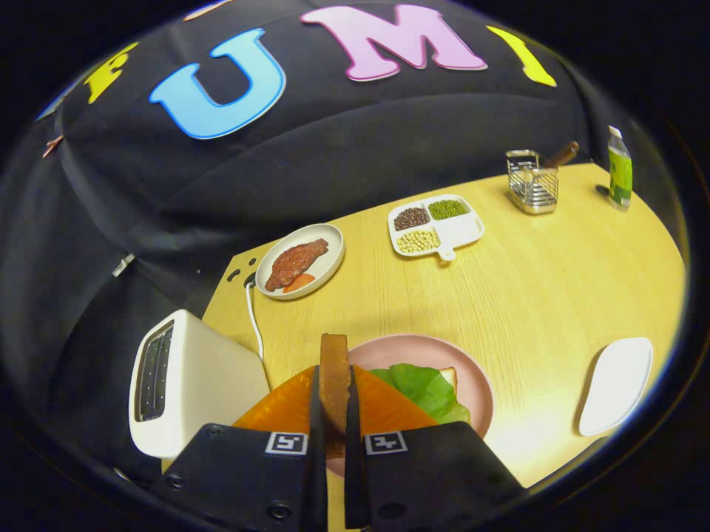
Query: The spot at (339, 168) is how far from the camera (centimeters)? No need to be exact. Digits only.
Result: 51
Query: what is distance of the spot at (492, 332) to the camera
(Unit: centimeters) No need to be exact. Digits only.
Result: 24
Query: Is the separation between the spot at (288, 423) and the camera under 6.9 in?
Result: Yes
